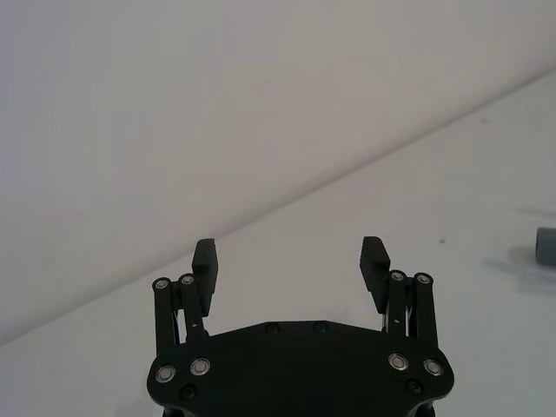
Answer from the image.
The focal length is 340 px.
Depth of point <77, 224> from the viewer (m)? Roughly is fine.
0.33 m
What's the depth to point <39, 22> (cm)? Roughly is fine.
26 cm
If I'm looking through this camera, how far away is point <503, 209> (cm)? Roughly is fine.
33 cm
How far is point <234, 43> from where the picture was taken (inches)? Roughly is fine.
13 in
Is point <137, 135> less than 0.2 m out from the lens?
nope
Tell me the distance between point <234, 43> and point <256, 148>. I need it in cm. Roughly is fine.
11 cm
